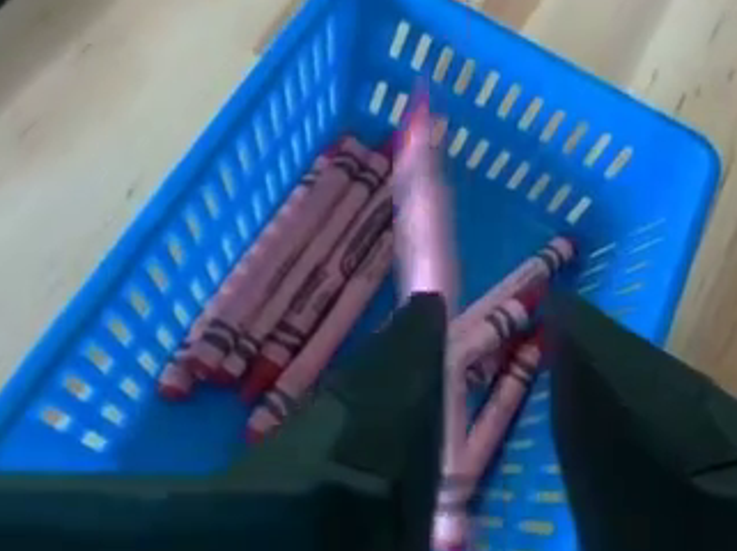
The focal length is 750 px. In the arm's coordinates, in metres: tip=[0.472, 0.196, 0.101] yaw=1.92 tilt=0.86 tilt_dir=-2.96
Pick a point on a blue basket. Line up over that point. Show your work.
Blue basket: at (363, 311)
Where the gripper would land: (397, 454)
Error right in the picture ≈ -0.012 m
Error up in the picture ≈ 0.036 m
Picture right, in the arm's axes = (cos(yaw), sin(yaw)) = (cos(1.92), sin(1.92)) = (-0.342, 0.940)
Picture up, in the arm's axes = (-sin(yaw), cos(yaw)) = (-0.940, -0.342)
Move = error right × picture right + error up × picture up = -0.012 × (-0.342, 0.940) + 0.036 × (-0.940, -0.342) = (-0.030, -0.024) m
Target = tip + move = (0.472, 0.196) + (-0.030, -0.024) = (0.442, 0.172) m
Distance to move = √((-0.030)² + (-0.024)²) = 0.038 m
Lined up before moving (within 0.02 m)? 0.038 ≥ 0.02, so no
